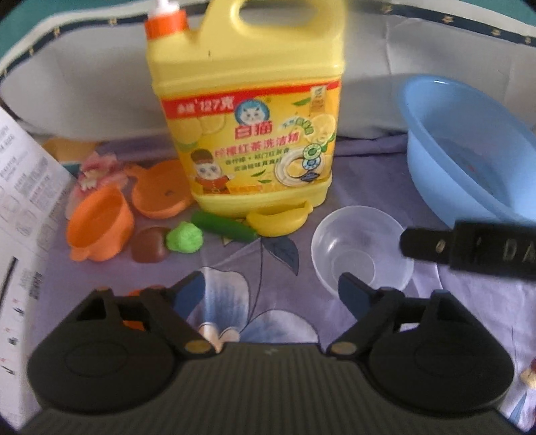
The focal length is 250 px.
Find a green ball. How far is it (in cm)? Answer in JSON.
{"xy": [185, 239], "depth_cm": 23.7}
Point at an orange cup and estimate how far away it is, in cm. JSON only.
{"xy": [101, 224], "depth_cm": 27.1}
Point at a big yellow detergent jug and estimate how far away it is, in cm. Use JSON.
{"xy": [248, 97], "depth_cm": 16.4}
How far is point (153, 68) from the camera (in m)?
0.142
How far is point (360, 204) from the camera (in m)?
0.274
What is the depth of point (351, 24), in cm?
23.9
